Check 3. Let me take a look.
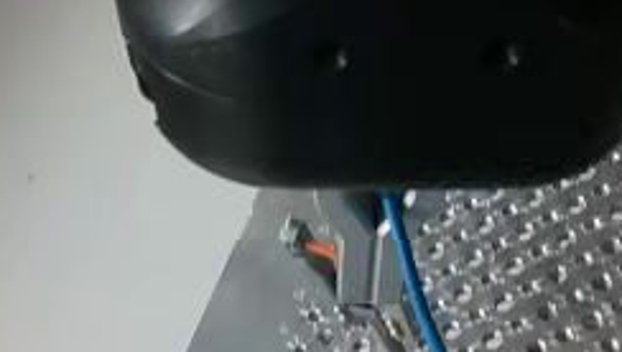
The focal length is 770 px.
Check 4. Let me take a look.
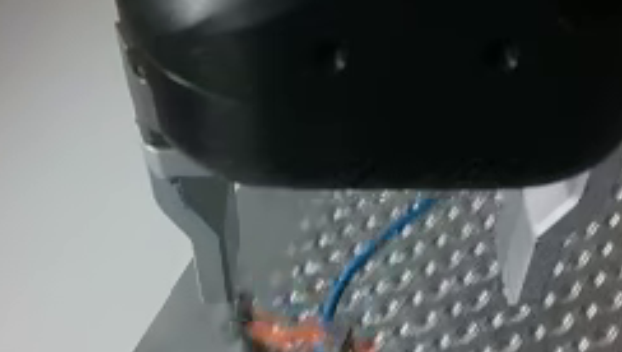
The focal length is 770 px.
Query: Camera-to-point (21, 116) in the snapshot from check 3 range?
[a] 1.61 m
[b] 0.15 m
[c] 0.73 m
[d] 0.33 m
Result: a
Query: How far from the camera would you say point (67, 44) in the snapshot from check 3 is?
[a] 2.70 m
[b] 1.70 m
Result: b
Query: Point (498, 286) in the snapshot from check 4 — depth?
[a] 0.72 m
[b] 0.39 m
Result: b
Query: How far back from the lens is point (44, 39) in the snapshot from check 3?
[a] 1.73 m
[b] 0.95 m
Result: a
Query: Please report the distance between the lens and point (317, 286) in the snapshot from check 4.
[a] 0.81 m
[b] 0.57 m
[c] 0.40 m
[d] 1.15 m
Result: c
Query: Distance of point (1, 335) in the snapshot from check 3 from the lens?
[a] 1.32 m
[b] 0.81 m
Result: a
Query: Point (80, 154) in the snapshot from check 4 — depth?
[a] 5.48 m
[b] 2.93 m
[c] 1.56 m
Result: c
